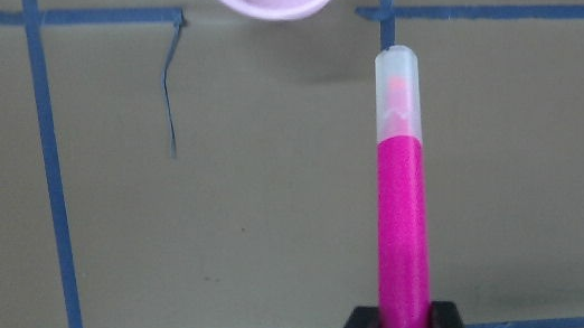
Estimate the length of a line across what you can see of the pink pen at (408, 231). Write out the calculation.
True size ~ 1.5 cm
Edges: (379, 231), (426, 231)
Size in pixels = 426 - 379 = 47 px
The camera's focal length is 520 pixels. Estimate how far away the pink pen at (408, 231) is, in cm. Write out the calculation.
Distance from the camera = focal length * true size / size in pixels = 520 * 1.5 / 47 = 16.6 cm
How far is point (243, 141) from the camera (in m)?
0.374
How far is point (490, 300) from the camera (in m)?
0.414
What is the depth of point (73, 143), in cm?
36.6
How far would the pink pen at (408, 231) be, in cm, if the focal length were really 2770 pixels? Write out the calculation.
Distance from the camera = focal length * true size / size in pixels = 2770 * 1.5 / 47 = 88.4 cm
